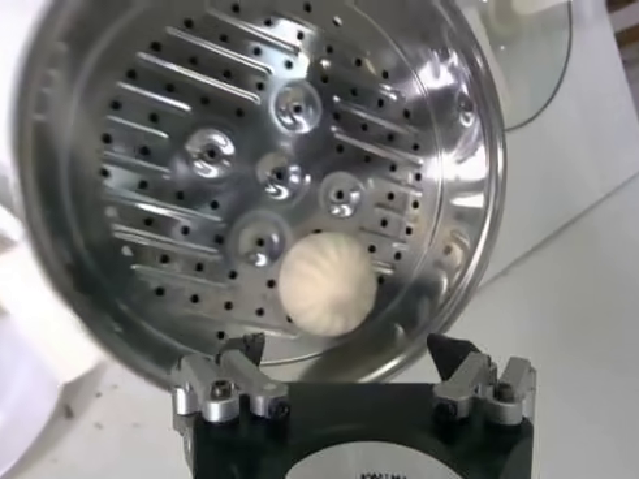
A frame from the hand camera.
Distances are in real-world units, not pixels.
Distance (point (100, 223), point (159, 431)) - 0.266 metres
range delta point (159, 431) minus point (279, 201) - 0.122 metres
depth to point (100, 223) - 0.284 metres
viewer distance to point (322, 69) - 0.323 metres
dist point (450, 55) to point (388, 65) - 0.053 metres
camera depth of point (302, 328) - 0.319 metres
